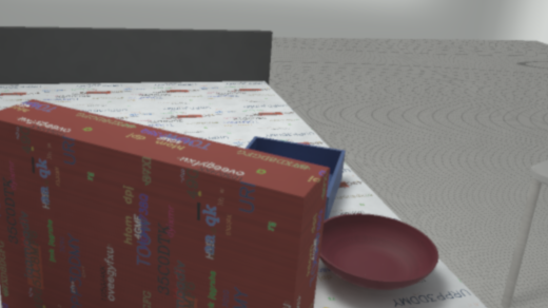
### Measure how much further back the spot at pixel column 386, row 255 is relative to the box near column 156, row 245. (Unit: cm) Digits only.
25.4

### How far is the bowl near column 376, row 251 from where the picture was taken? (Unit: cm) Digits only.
73.8

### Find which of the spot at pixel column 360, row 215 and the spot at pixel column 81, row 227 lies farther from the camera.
spot at pixel column 360, row 215

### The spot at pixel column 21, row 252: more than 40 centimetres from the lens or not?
yes

